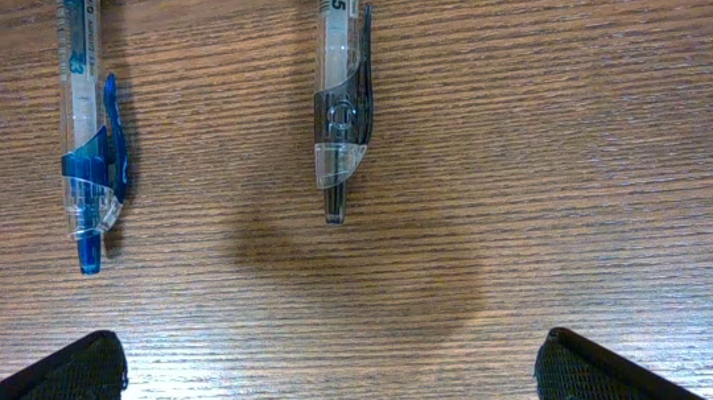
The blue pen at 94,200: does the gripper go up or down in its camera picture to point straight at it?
Up
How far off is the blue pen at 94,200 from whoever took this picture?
About 12 centimeters
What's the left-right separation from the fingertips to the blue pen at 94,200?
Left: 7 centimeters
